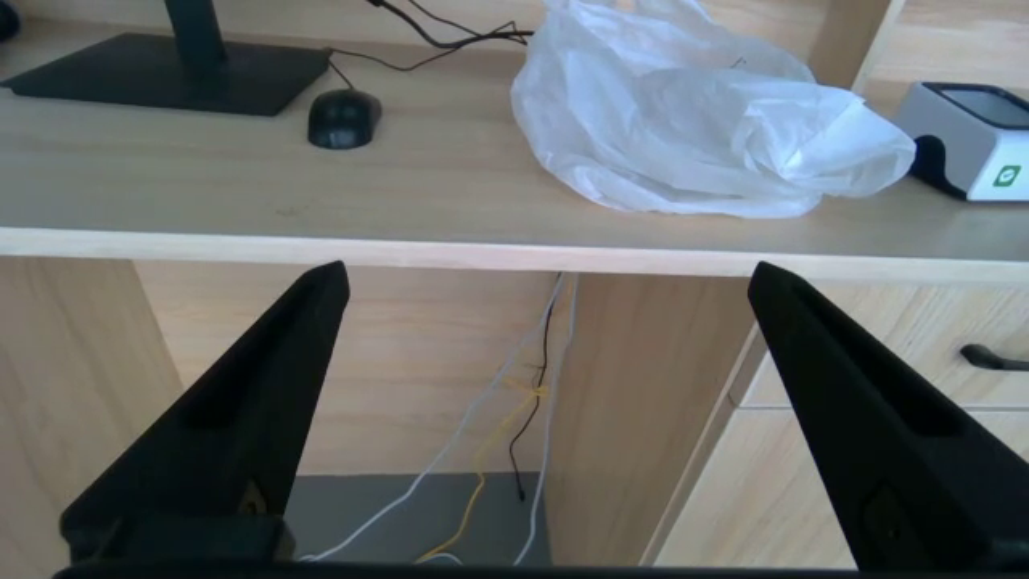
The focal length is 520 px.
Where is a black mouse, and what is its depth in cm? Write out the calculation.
Location: (343, 119)
Opposite edges: (309, 119), (377, 119)
Size in the image = 377 - 309 = 68 px
Real size ≈ 5.3 cm
Distance = focal length × real size / size in the image = 520 × 5.3 / 68 = 40.5 cm
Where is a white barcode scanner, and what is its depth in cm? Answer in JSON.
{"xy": [967, 140], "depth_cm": 42.9}
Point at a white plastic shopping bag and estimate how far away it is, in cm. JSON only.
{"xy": [701, 114], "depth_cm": 29.2}
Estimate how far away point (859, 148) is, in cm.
26.2
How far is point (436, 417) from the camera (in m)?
1.09
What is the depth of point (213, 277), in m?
0.85
